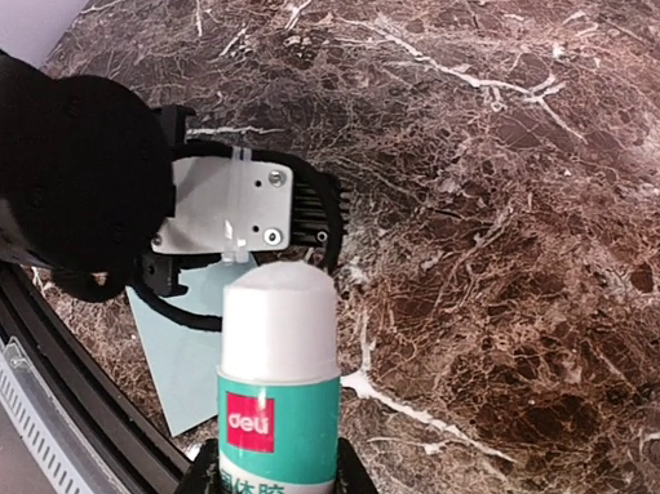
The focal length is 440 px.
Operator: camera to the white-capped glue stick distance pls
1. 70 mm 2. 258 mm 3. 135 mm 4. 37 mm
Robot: 1.
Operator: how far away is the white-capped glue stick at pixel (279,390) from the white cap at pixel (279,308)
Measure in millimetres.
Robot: 14 mm
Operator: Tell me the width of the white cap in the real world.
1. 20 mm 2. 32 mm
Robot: 1.
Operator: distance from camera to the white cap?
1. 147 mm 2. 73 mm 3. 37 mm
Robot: 2.
